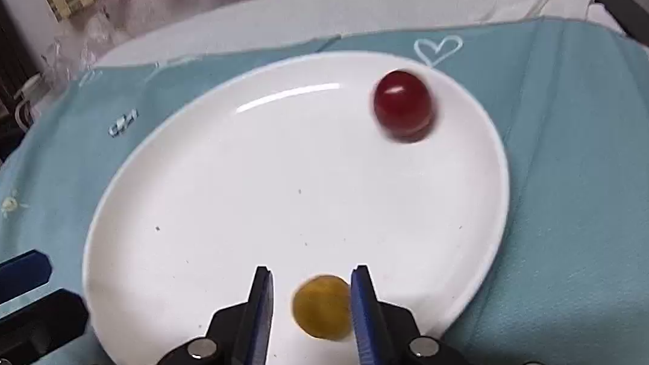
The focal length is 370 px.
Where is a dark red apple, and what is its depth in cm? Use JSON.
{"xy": [402, 105], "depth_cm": 20.7}
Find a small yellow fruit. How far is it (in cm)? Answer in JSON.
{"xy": [320, 305], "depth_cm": 14.6}
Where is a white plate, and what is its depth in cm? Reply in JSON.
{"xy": [198, 212], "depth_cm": 24.2}
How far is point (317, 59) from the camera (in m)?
0.280
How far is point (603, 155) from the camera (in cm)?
15.6
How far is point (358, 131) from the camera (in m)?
0.247
